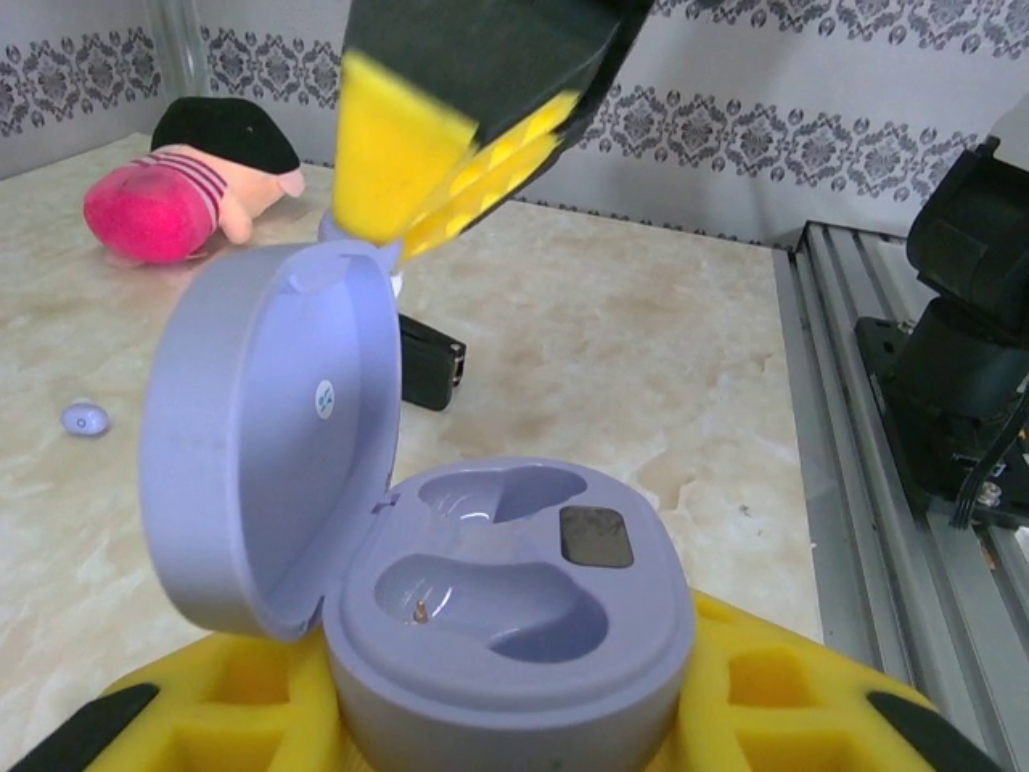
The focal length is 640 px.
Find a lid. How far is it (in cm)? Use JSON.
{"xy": [274, 402], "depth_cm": 7.5}
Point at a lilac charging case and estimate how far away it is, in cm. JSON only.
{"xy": [499, 602], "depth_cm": 7.1}
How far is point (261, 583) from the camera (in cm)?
6.3
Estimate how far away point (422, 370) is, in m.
0.36
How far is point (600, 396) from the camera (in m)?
0.39
